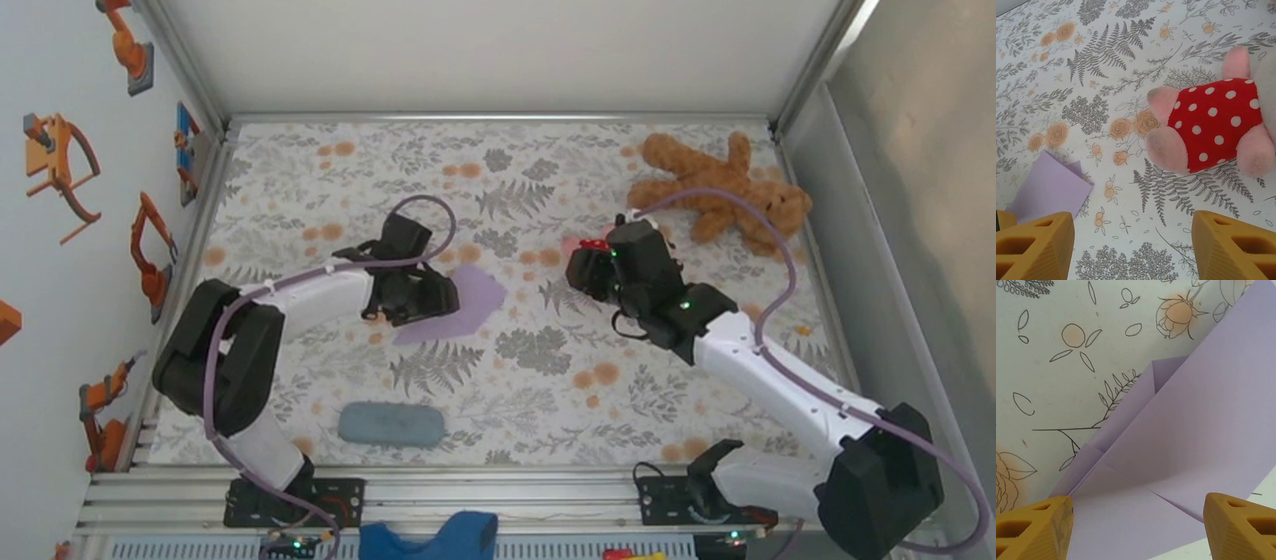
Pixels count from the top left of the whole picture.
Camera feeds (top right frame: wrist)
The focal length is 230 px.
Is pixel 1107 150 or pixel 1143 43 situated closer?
pixel 1107 150

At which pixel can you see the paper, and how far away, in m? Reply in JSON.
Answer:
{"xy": [1052, 186], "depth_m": 0.317}

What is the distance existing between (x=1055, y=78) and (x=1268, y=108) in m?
0.32

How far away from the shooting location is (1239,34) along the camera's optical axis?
27.1 cm

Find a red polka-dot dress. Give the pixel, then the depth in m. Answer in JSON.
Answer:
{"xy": [1213, 122], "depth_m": 0.190}

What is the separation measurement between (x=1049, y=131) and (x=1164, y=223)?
22.0 cm

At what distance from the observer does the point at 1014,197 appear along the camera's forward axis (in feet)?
1.12

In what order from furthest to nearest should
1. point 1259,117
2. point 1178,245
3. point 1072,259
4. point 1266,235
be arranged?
point 1072,259 > point 1178,245 > point 1259,117 > point 1266,235

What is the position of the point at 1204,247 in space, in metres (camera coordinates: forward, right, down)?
(0.081, 0.024, 0.038)

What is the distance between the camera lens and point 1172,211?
0.24m

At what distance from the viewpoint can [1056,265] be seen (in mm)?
75

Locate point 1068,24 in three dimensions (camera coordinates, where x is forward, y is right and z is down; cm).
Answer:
(40.6, -12.1, -20.6)

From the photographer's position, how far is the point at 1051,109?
362 millimetres

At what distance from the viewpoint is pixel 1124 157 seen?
11.23 inches

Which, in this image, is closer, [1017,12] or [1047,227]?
[1047,227]

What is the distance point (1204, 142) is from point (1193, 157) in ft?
0.05

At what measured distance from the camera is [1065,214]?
86 millimetres

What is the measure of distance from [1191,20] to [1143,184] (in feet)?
0.73

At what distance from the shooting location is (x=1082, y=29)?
1.273 feet
